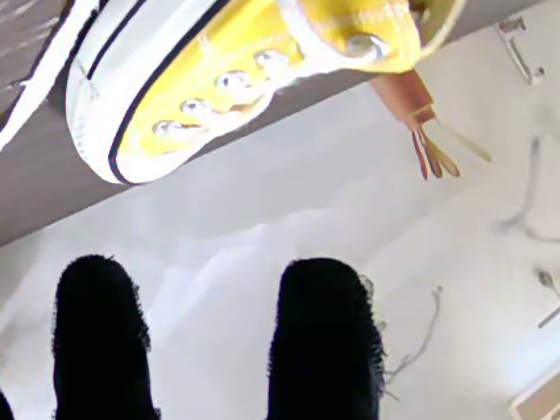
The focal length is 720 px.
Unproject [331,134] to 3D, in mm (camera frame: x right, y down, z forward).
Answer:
(41, -70, 732)

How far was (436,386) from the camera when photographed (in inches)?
28.91

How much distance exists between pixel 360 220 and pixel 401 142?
0.302ft

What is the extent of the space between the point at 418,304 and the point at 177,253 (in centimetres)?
24.4

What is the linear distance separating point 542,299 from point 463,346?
106 millimetres

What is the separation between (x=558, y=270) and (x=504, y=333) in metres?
0.094

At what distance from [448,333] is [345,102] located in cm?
23.9

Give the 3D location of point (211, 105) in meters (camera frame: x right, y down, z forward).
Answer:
(-0.023, -0.035, 0.246)

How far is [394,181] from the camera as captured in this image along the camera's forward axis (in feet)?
2.481

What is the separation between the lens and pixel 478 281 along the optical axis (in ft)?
2.560

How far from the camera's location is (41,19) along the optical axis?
0.757 ft

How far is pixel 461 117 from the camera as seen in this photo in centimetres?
80.6

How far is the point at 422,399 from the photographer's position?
72.4cm

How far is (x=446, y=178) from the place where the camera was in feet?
2.576

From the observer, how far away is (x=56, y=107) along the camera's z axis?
0.320 meters

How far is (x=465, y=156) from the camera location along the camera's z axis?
0.801 meters

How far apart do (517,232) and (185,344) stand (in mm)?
372

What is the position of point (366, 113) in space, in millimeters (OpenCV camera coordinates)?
(75, -91, 754)
